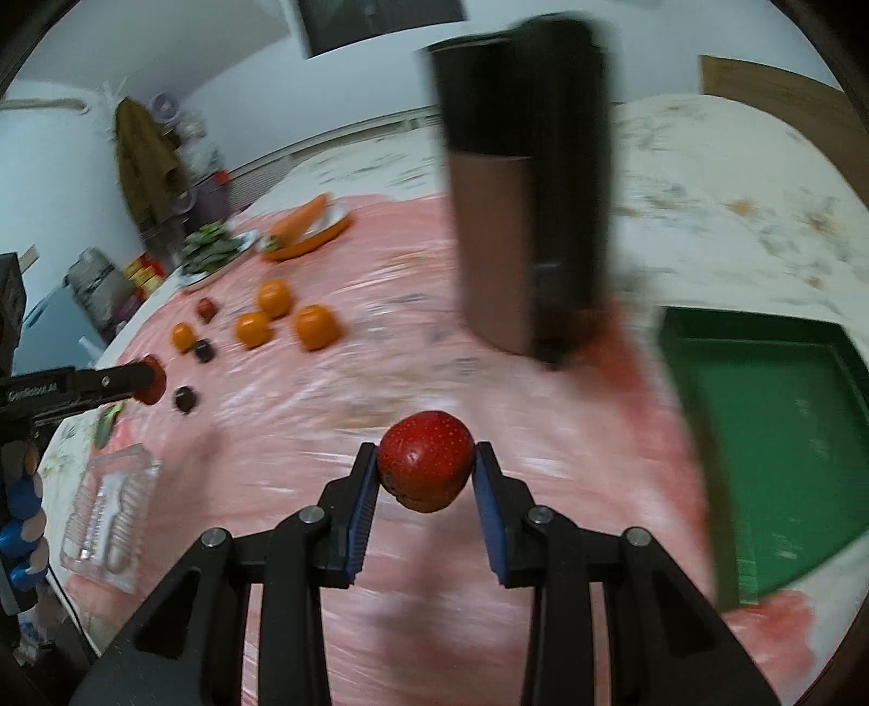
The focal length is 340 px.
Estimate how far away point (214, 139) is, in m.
1.527
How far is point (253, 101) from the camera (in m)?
1.376
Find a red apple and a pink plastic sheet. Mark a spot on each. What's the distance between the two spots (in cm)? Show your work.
Red apple: pixel (427, 452), depth ~ 10.2 cm
Pink plastic sheet: pixel (427, 626), depth ~ 11.8 cm
Offset in the image plane ~ 9.2 cm
Depth offset = 11.8 - 10.2 = 1.6 cm
Total distance = sqrt(offset in the image plane**2 + depth offset**2) = sqrt(9.2**2 + 1.6**2) = 9.3 cm
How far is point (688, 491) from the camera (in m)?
0.136
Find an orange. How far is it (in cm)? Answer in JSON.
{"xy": [318, 329], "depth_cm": 28.4}
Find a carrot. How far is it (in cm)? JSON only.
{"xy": [291, 226], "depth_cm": 46.7}
